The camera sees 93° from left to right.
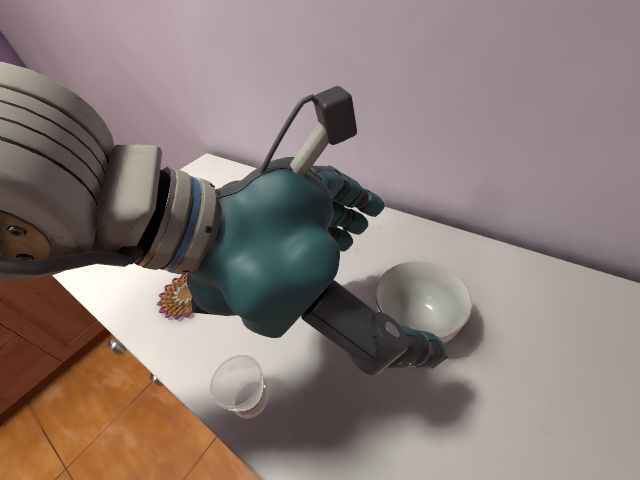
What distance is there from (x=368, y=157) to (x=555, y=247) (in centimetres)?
30.5

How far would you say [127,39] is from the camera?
703 mm

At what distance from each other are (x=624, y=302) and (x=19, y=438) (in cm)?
184.0

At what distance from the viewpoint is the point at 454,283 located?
36.1cm

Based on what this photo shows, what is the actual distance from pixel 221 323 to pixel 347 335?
0.269 m

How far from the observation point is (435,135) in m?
0.428

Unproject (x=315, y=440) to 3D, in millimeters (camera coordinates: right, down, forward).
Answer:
(-4, 200, 304)

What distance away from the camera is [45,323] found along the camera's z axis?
3.917 ft

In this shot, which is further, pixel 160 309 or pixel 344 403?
pixel 160 309

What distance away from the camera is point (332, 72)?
458 mm

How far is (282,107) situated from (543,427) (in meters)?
0.575

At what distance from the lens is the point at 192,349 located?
393 mm

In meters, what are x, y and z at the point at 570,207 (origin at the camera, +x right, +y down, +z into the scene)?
(0.318, -0.041, 0.386)

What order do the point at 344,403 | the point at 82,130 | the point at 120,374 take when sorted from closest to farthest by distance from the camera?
the point at 82,130 → the point at 344,403 → the point at 120,374

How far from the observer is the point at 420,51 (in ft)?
1.222

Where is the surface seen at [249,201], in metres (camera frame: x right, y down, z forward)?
(-0.041, -0.022, 0.178)

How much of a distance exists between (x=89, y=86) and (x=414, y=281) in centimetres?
118.0

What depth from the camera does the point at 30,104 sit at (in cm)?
12.4

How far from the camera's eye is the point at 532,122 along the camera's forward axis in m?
0.352

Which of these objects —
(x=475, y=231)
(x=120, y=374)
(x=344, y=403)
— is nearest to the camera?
(x=344, y=403)

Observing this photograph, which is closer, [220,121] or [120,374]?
[220,121]

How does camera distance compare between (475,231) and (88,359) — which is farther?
(88,359)
